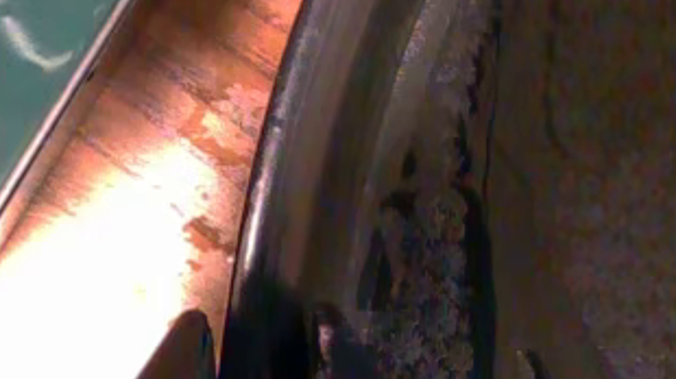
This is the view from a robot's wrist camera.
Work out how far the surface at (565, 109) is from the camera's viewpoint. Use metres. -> 0.109
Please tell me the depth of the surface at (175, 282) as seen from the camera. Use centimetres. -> 10.8
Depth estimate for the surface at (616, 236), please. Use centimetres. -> 11.0
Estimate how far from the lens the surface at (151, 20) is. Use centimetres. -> 10.5
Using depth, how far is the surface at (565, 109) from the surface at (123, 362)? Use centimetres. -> 7.7
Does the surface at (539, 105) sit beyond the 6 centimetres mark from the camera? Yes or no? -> Yes
